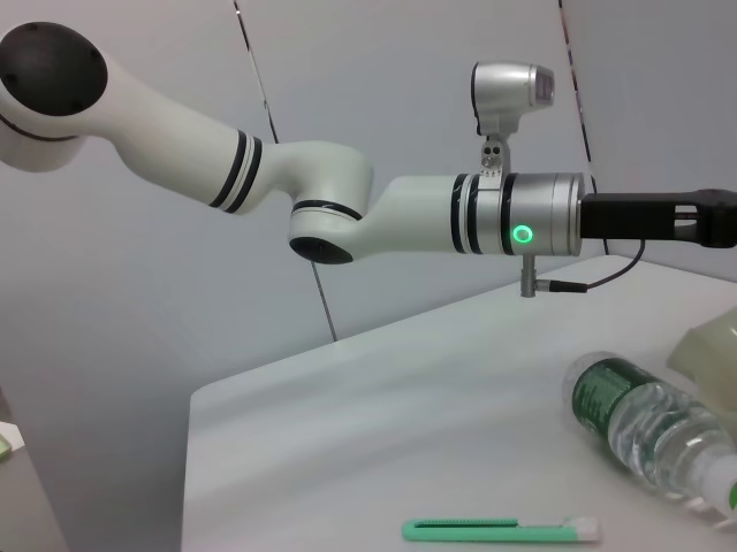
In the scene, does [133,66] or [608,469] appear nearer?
[608,469]

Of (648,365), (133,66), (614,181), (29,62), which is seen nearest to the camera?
(29,62)

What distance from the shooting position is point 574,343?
2.346 ft

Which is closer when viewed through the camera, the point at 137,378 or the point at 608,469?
the point at 608,469

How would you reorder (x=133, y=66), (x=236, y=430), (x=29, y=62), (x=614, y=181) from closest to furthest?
(x=29, y=62)
(x=236, y=430)
(x=133, y=66)
(x=614, y=181)

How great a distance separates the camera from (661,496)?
443mm

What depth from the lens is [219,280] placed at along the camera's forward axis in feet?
2.929

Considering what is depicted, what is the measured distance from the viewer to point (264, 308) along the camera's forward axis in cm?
91.4

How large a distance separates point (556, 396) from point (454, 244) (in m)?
0.192

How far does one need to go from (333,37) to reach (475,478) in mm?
578

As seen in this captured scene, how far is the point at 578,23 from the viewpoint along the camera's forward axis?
0.894 metres

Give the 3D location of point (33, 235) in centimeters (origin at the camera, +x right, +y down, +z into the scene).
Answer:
(-40.3, -5.0, 82.8)

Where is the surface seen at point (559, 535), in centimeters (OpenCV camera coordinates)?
(10.8, 15.3, 41.8)

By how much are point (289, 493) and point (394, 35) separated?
0.579 m

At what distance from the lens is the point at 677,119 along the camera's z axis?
76.8 cm

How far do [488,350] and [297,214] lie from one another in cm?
30.7

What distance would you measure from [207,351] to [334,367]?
184 mm

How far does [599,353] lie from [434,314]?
410 millimetres

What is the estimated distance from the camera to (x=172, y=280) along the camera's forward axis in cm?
87.8

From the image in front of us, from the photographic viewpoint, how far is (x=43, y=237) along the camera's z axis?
831 mm

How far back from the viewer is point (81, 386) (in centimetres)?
87.5

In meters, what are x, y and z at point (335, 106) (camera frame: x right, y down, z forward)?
(-0.052, -0.217, 0.882)

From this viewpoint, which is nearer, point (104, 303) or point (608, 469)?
point (608, 469)
